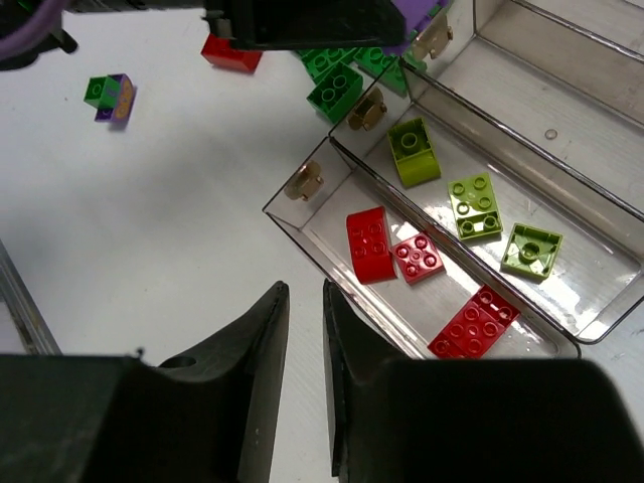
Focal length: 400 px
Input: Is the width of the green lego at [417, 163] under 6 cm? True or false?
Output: True
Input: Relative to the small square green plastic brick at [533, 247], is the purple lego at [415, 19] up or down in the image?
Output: Up
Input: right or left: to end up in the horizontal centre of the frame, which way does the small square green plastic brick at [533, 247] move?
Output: Left
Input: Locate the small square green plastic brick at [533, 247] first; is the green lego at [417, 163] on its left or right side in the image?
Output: Left
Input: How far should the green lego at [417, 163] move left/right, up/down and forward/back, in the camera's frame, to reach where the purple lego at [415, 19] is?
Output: Left by 3.0 cm; up by 5.0 cm; back by 12.0 cm
